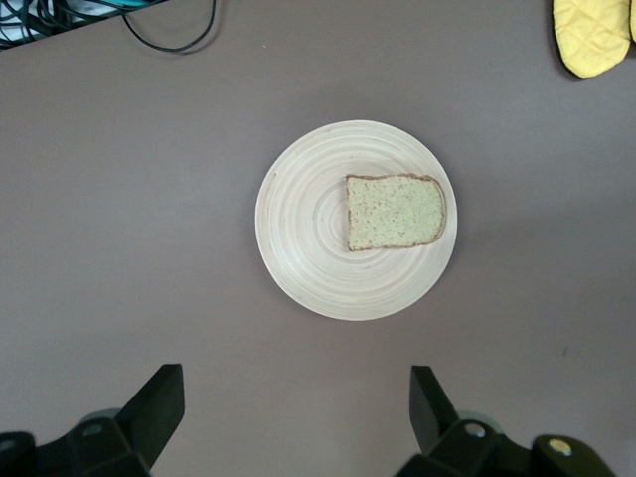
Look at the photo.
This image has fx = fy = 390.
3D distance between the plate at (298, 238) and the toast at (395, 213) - 15.2 centimeters
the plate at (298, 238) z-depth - 60.1 centimeters
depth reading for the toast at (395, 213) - 56.8 centimeters
